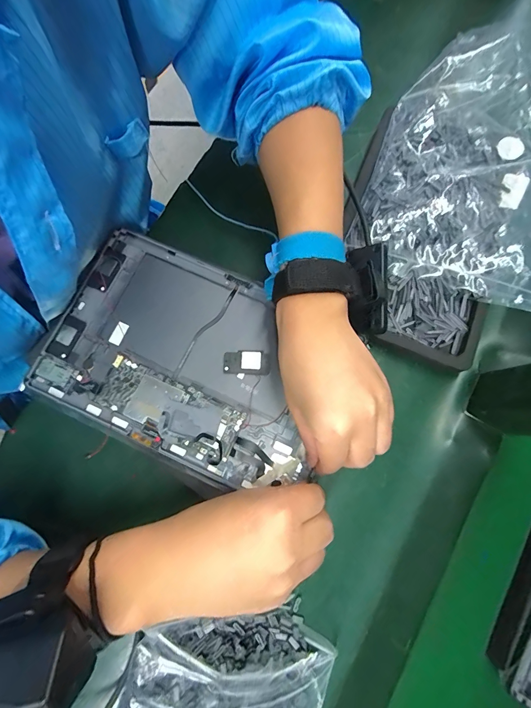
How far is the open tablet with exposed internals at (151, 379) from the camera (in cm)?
29.4
